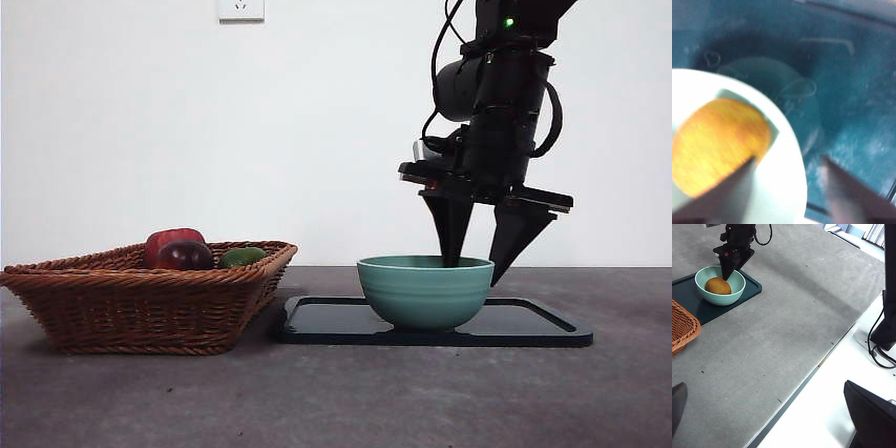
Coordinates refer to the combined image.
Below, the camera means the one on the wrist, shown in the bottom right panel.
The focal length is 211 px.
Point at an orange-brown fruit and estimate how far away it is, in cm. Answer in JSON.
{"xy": [718, 285], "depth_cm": 52.0}
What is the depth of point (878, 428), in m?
0.090
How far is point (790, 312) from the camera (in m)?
0.581
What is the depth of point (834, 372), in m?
0.477
